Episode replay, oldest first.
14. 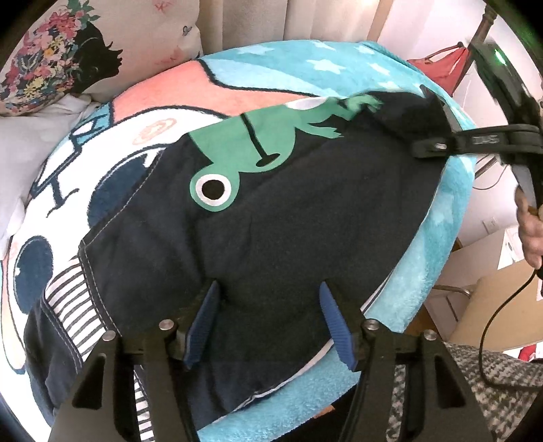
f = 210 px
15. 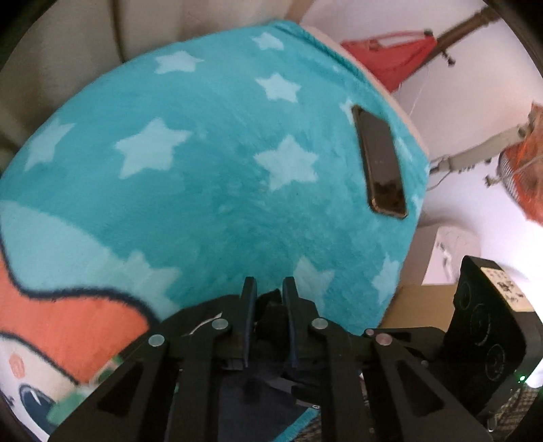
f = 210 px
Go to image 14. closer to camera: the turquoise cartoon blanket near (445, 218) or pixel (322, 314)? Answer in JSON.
{"estimate": "pixel (322, 314)"}
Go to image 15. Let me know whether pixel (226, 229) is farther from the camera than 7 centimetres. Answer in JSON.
{"estimate": true}
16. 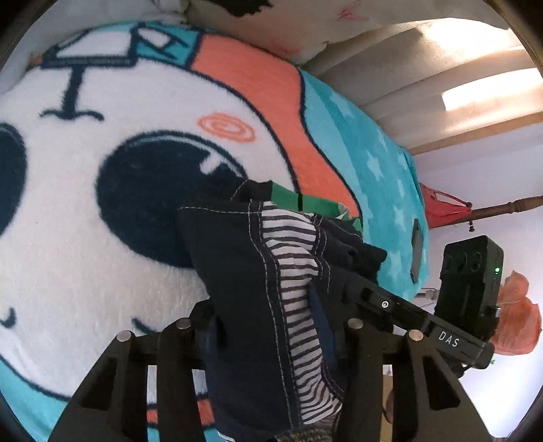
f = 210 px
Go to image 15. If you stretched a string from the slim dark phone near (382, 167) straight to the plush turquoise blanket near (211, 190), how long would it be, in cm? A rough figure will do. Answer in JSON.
{"estimate_cm": 21}
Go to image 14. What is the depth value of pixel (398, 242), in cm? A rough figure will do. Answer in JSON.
{"estimate_cm": 13}
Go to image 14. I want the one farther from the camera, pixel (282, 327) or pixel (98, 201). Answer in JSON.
{"estimate": "pixel (98, 201)"}
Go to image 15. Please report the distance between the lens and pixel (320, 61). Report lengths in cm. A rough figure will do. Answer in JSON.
{"estimate_cm": 24}
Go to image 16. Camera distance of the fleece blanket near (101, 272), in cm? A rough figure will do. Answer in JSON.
{"estimate_cm": 9}
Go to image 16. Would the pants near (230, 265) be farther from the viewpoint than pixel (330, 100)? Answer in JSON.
{"estimate": false}
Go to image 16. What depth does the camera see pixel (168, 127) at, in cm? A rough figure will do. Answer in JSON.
{"estimate_cm": 12}
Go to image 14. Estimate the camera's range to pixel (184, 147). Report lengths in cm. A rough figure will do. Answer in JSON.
{"estimate_cm": 13}
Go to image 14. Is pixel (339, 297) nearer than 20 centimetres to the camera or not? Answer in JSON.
{"estimate": true}
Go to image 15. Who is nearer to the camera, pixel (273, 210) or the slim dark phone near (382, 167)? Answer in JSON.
{"estimate": "pixel (273, 210)"}
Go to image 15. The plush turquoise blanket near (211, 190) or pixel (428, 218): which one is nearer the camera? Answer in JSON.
{"estimate": "plush turquoise blanket near (211, 190)"}
